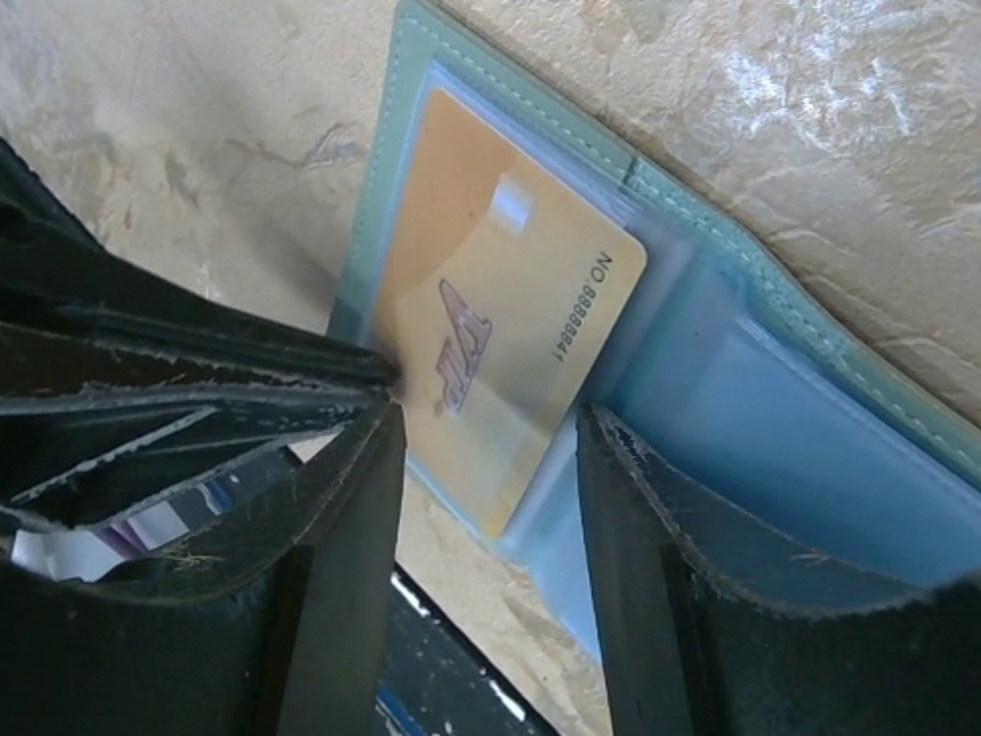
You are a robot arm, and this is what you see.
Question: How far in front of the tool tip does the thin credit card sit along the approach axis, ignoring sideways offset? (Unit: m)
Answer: 0.019 m or so.

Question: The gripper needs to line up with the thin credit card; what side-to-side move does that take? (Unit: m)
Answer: 0.004 m to the right, roughly.

